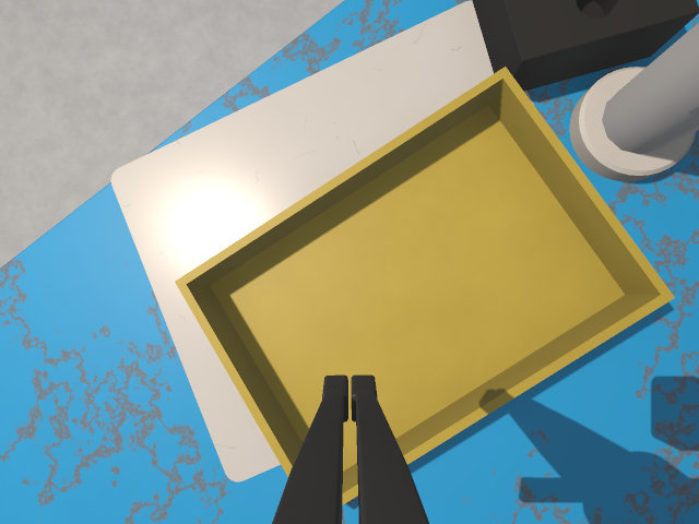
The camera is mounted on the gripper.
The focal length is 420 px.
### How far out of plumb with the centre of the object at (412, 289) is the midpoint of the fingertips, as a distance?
0.050 metres

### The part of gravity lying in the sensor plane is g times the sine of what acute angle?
7 degrees

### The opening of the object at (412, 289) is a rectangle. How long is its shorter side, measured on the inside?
0.191 metres

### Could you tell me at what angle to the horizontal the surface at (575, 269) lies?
0 degrees

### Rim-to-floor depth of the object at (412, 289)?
0.044 metres

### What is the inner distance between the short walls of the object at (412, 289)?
0.285 metres

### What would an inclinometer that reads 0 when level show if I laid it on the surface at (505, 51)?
90 degrees

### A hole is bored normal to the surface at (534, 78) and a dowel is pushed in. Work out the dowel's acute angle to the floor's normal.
90 degrees

